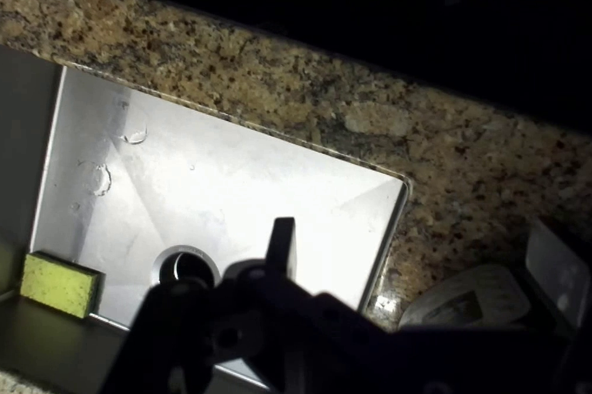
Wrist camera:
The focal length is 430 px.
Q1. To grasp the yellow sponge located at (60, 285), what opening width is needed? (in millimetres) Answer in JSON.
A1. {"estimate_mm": 79}

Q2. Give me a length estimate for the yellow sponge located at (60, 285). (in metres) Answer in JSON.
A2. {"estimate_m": 0.126}

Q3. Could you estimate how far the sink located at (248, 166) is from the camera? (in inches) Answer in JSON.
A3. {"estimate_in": 23.9}

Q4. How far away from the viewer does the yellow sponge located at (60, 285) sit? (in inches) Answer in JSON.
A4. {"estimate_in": 26.5}

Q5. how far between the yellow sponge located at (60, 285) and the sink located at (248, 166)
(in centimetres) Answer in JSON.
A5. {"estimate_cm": 36.1}

